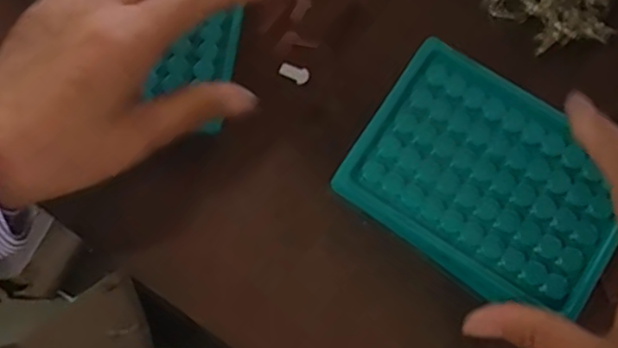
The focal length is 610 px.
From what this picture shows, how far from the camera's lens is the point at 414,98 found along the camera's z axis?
0.329 m

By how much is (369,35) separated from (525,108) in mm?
102

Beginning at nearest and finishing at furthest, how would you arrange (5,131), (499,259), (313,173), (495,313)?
(5,131) < (495,313) < (499,259) < (313,173)

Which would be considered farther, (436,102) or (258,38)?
(258,38)

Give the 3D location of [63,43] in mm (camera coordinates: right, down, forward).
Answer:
(-102, -54, 251)

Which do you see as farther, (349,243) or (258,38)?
(258,38)

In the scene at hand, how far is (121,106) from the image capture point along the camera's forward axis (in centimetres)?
25.9

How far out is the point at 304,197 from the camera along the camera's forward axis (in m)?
0.347

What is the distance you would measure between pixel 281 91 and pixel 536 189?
0.494ft

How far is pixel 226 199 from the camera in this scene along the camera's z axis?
0.350 metres

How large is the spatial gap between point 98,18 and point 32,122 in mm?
51

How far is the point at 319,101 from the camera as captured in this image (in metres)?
0.364

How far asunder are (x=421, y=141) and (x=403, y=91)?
0.093ft

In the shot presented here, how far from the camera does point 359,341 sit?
0.321 meters

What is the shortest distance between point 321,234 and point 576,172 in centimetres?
13.6

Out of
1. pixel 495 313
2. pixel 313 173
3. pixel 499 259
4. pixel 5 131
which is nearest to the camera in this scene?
pixel 5 131

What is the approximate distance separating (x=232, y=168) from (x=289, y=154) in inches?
1.32

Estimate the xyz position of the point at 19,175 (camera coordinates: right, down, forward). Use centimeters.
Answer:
(-11.9, 0.1, 24.5)

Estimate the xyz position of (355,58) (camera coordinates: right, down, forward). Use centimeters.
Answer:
(2.8, -6.9, 37.0)

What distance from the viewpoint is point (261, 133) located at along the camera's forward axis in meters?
0.359

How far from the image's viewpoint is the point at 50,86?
0.807 ft

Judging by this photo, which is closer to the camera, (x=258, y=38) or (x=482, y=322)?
(x=482, y=322)

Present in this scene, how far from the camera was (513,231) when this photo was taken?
315 millimetres
